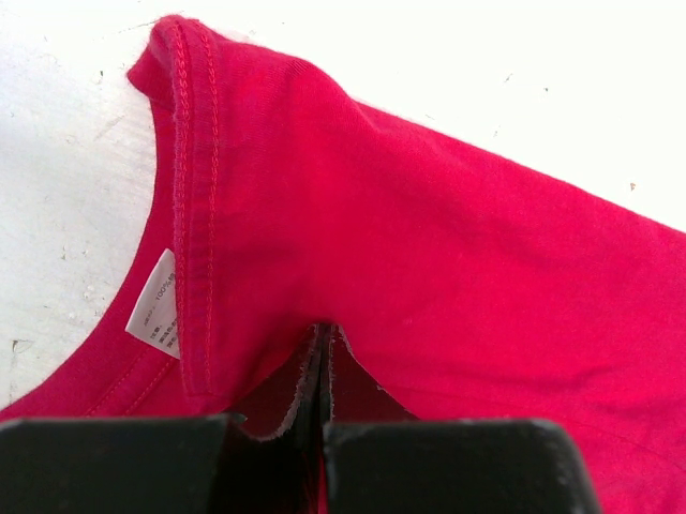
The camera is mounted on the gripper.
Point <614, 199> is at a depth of 17 centimeters.
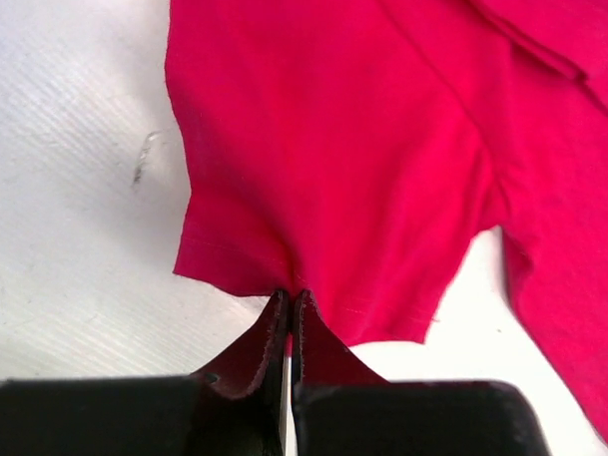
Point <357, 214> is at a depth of 19 centimeters.
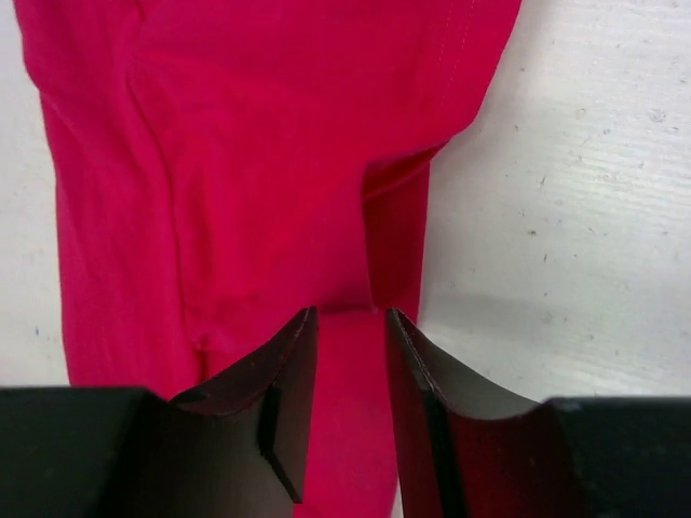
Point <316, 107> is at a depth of 18 centimeters.
